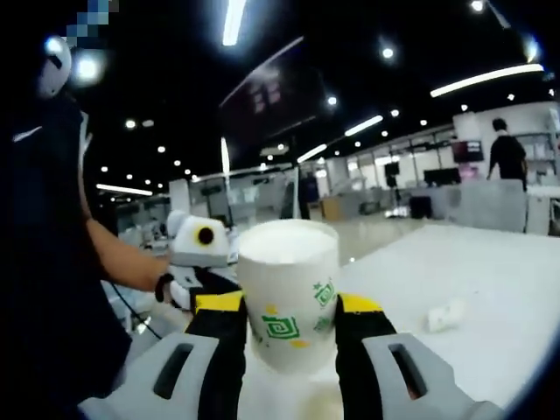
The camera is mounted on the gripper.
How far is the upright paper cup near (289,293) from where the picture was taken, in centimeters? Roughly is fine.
8 cm

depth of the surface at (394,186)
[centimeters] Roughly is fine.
430 cm

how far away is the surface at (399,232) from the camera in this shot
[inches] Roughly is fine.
132 in

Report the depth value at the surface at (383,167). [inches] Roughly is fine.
173 in

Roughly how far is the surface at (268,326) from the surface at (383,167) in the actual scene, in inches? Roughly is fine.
203 in

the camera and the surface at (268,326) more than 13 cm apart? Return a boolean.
false

